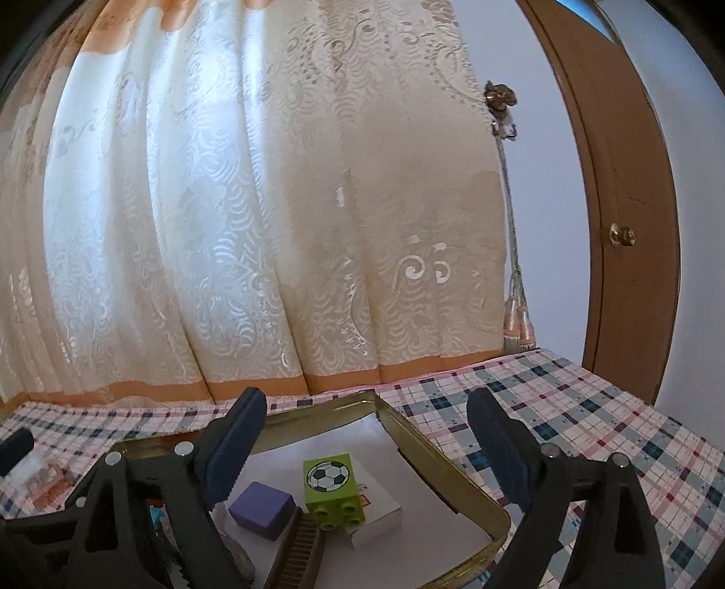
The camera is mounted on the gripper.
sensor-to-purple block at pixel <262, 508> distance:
0.150 m.
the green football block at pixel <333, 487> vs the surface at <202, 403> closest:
The green football block at pixel <333, 487>.
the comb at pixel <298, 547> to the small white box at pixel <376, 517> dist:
0.057 m.
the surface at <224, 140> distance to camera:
0.270 m.
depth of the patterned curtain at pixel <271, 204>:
0.315 m.
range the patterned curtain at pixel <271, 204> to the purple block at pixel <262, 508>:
0.313 m.
